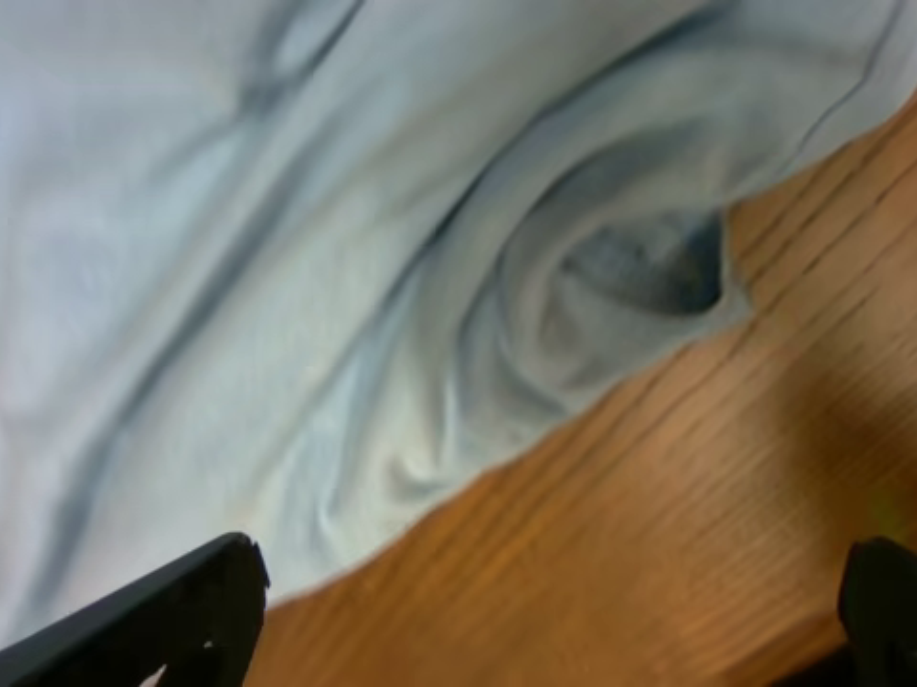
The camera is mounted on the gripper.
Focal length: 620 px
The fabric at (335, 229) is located 113 mm from the end effector's fingertips.
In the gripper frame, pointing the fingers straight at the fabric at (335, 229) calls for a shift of 59 mm left and 29 mm up.
